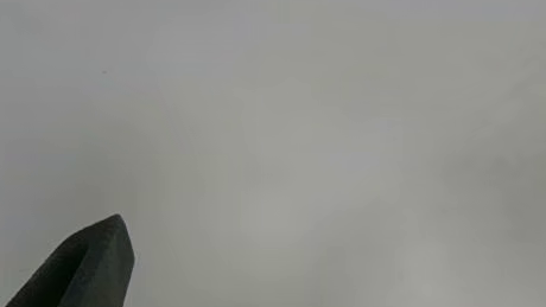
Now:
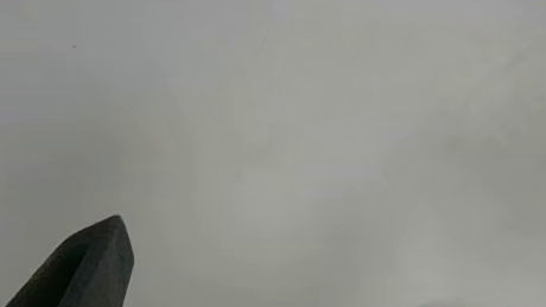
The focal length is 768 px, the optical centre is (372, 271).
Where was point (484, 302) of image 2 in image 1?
out of view
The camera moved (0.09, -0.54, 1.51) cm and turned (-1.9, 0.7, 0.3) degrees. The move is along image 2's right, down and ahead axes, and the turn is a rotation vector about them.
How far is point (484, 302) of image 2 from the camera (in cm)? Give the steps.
Same point in image 1: out of view, so can't triangulate
Depth by eye: about 31.6 cm
